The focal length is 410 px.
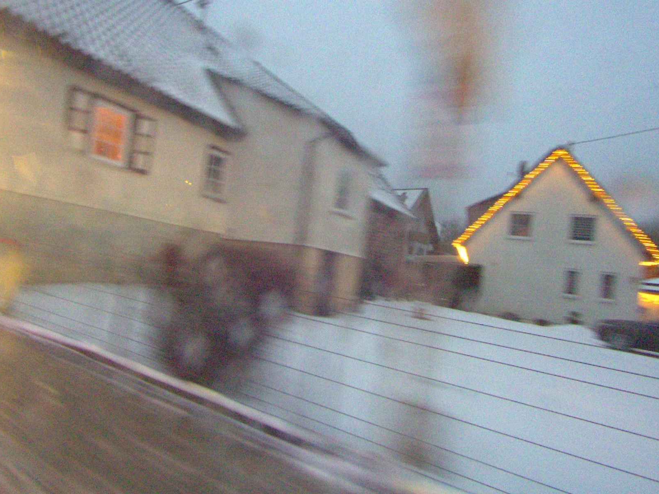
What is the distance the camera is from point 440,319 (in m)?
2.68

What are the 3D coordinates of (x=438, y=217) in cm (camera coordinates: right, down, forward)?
(68, -18, 260)

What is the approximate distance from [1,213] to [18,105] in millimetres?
1937

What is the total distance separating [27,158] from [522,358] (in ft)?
32.4

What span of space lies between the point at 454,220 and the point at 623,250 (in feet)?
72.6

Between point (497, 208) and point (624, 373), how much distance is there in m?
15.5

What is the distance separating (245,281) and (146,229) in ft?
22.9

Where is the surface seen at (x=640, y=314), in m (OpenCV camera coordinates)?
(14.55, 3.06, 19.86)

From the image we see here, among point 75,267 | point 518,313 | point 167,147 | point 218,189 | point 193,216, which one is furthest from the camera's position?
point 518,313

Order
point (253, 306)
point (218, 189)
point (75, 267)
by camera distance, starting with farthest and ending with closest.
point (218, 189), point (75, 267), point (253, 306)

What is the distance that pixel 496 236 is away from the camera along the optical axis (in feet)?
72.9

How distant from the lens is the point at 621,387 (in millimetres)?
6418

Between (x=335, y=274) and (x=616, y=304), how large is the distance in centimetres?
1632

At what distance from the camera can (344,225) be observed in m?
11.5

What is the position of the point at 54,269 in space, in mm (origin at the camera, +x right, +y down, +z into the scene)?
(-5542, 445, 7887)

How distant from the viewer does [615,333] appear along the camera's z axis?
49.1ft

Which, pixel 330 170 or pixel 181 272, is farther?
pixel 330 170

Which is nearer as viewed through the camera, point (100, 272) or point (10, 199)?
point (10, 199)

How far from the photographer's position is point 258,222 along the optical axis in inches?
433

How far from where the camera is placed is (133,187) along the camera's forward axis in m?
9.21

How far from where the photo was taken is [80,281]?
27.3 feet

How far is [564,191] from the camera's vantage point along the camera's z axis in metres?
21.4
